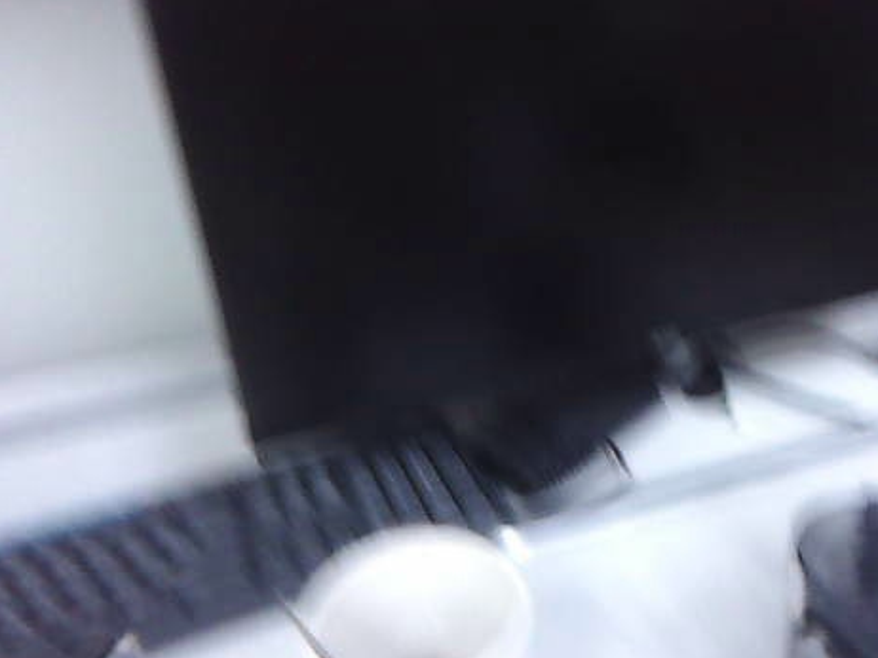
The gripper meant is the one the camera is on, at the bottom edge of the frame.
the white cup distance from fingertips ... 30.0 centimeters
